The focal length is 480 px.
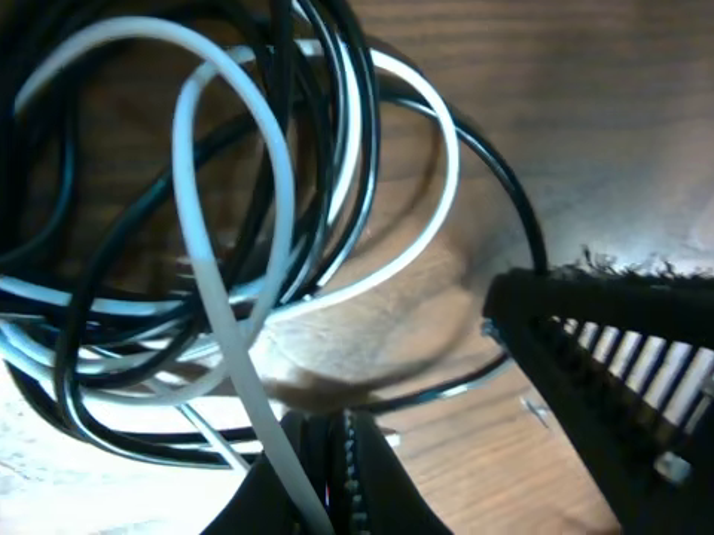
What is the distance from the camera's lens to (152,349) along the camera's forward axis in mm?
111

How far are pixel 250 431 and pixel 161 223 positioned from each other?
67mm

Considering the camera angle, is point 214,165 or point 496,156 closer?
point 214,165

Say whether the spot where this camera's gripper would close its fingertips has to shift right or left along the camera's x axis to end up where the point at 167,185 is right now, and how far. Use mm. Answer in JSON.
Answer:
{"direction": "left", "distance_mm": 32}

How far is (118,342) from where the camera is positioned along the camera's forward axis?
10.6 cm

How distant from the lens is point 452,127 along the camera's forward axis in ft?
0.43

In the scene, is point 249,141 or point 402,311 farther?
point 402,311

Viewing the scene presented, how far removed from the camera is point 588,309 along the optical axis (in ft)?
0.39

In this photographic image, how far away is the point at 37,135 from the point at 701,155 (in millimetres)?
215

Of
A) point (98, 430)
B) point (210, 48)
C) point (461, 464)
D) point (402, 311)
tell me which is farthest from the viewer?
point (461, 464)

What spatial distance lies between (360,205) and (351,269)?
0.03m

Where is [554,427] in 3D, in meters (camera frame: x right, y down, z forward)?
(0.082, 0.067, 0.205)

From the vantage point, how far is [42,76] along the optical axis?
3.45 inches

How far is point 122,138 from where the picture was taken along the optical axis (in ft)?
0.34

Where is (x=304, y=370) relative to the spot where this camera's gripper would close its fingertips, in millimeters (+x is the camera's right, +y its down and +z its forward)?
(-9, -3, 49)

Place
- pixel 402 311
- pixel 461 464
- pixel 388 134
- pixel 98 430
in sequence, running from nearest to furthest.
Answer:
1. pixel 98 430
2. pixel 388 134
3. pixel 402 311
4. pixel 461 464

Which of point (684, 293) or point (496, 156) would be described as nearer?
point (684, 293)

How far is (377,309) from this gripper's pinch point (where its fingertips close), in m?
0.06

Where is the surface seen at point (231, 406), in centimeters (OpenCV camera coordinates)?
(-3.6, 4.0, 13.6)

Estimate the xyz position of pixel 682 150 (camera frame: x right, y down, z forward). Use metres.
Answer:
(0.118, -0.042, 0.182)

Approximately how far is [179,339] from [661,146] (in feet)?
0.57

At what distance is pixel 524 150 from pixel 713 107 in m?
0.09

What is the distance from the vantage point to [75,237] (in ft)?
0.34

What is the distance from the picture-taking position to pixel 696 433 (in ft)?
0.33

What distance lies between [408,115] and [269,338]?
0.07 metres

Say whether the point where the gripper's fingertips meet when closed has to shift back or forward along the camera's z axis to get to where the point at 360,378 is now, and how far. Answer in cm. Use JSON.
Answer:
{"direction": "forward", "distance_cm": 5.8}

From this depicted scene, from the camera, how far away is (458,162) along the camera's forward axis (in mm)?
136
